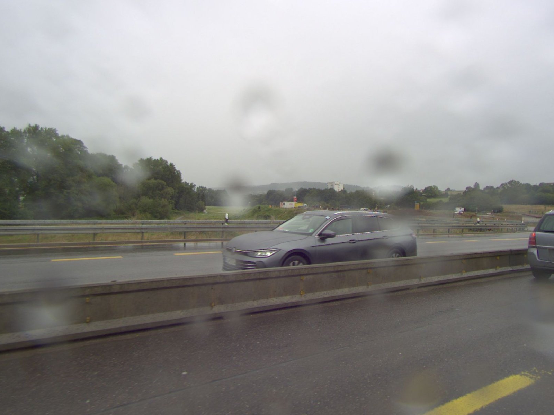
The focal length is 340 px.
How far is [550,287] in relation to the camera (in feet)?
23.4

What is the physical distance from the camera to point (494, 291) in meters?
7.67

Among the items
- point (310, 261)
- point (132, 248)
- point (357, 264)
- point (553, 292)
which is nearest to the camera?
point (357, 264)

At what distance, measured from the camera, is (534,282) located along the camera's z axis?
7475 millimetres

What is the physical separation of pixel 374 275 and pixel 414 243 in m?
2.70

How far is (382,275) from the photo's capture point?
6386mm

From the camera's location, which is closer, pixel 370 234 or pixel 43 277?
pixel 370 234

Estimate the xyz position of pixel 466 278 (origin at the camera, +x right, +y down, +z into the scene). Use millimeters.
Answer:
(4240, 1526, 7872)

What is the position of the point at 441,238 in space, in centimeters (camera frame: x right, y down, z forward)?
(381, 70, 812)

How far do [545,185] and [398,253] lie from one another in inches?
127

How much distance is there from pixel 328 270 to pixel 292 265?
0.73m

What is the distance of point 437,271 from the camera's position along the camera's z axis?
24.3 ft

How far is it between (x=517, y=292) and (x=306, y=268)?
4994 millimetres

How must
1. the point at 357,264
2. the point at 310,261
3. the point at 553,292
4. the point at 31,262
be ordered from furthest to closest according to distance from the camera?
the point at 31,262
the point at 553,292
the point at 310,261
the point at 357,264

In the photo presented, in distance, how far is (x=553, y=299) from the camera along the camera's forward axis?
7058mm

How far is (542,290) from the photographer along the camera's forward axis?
7094mm

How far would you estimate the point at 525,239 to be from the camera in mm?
7627

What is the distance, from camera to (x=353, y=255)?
7118 mm

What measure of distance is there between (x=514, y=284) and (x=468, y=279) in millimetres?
872

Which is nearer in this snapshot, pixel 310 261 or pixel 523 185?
pixel 310 261

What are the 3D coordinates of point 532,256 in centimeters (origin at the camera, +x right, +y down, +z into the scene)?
(538, 99, 749)

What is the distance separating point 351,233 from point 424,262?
5.21 feet
